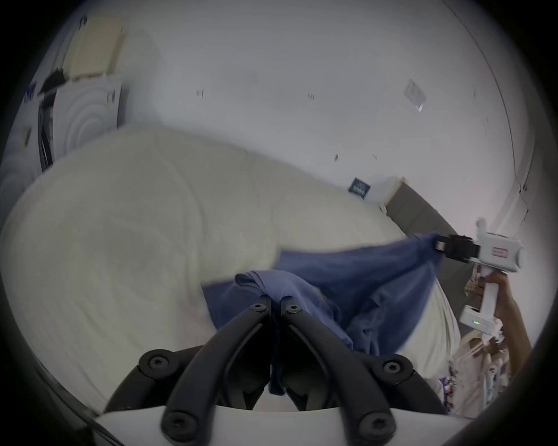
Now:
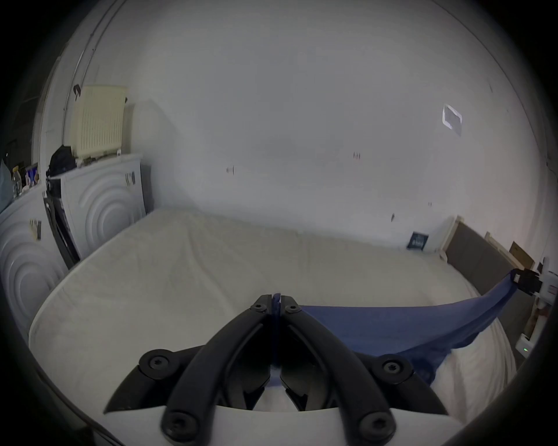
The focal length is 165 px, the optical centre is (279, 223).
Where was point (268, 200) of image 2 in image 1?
[227, 121]
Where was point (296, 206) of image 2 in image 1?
[251, 129]
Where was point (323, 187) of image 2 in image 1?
[277, 117]
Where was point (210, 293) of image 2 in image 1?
[165, 164]
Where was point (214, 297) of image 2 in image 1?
[167, 166]
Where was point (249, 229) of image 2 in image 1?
[206, 139]
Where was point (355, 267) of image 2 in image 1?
[290, 179]
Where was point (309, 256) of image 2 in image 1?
[251, 162]
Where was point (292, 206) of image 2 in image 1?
[247, 128]
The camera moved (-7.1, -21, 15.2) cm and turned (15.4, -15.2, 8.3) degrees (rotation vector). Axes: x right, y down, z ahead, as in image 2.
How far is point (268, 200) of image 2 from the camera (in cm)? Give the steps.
Same point in image 1: (227, 121)
Lens distortion: too large to triangulate
Depth by eye ≈ 88.8 cm
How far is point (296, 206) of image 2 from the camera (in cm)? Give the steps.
Same point in image 1: (251, 129)
Lens distortion: too large to triangulate
Depth by eye ≈ 88.4 cm
